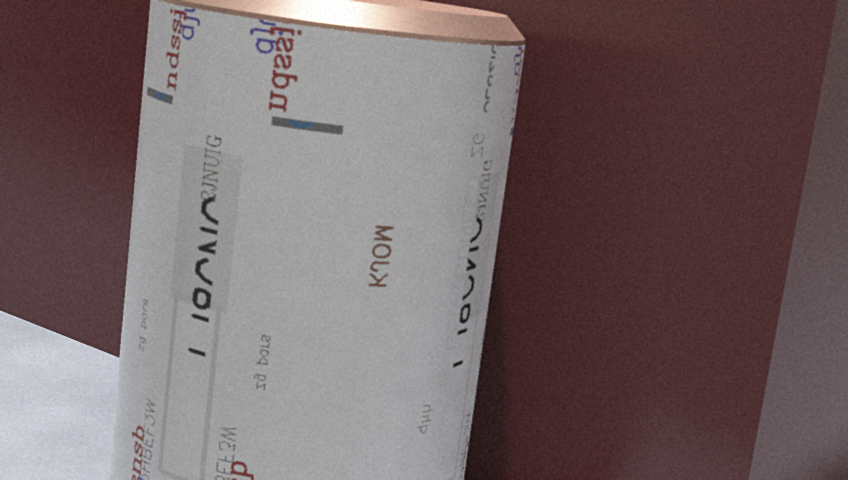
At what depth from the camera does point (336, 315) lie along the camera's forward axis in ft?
0.806

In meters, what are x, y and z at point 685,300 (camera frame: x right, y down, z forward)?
(0.053, 0.012, 0.277)

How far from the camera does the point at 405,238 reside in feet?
0.810

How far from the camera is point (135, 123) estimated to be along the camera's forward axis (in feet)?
1.210

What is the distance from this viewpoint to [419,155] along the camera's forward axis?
0.801ft

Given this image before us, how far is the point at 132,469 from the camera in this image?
0.265 meters

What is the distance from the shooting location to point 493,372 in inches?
12.07

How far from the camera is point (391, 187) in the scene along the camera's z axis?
0.243m

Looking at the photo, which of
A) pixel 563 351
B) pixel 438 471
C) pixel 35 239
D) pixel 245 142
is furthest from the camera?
pixel 35 239

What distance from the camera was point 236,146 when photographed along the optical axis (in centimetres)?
24.1

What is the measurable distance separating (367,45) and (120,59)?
15.3cm

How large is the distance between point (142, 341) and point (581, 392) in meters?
0.095

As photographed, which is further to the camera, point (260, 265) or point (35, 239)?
point (35, 239)

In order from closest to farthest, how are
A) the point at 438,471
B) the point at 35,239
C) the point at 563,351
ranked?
the point at 438,471 → the point at 563,351 → the point at 35,239

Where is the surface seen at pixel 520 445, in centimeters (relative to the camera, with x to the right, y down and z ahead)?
(2.2, 4.6, 30.4)

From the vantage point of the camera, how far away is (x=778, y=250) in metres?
0.265

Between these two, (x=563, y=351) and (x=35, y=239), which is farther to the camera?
(x=35, y=239)

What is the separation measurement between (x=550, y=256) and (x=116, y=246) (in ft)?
0.458

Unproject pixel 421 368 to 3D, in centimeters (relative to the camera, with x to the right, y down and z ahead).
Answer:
(0.0, 2.4, 25.6)

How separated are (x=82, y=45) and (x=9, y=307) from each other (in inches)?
3.35

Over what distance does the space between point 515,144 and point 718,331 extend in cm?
6.1

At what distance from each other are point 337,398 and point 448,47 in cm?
6.7

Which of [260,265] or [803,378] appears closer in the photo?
[260,265]
